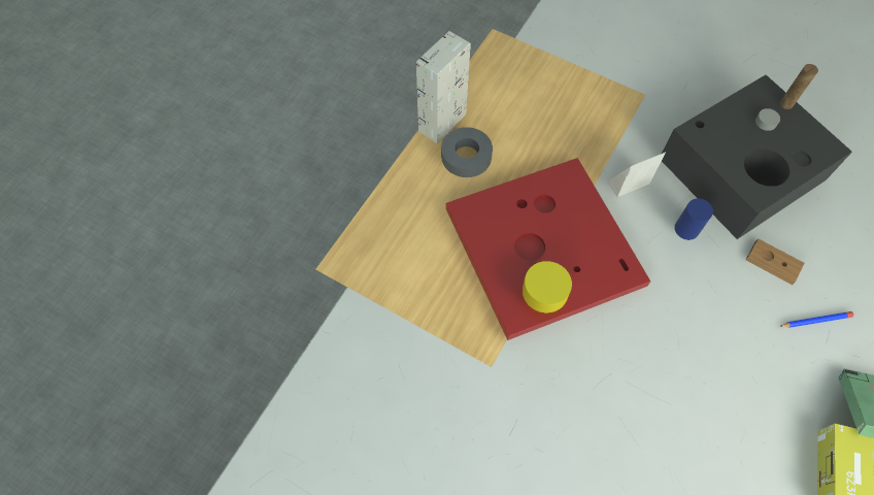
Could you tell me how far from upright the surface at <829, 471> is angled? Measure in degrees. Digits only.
0
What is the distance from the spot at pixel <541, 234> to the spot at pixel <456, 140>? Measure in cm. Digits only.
17.2
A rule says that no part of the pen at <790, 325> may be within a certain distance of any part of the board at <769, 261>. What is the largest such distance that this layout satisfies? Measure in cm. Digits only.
4.5
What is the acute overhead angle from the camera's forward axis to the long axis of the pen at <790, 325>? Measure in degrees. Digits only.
80
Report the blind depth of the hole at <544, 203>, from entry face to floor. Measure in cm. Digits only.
0.7
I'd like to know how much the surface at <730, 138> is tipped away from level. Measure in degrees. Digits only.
0
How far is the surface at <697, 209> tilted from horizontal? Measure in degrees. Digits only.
0
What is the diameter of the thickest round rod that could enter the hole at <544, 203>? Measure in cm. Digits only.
2.7
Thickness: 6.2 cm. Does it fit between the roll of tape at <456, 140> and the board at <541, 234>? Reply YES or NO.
NO.
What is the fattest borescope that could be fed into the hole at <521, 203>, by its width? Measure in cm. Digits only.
1.4
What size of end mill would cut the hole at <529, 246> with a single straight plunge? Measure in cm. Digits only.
3.8
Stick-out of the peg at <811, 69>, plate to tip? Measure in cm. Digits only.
6.5
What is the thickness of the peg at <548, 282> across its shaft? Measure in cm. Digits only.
5.4
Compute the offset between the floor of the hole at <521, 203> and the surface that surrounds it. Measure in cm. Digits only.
1.0
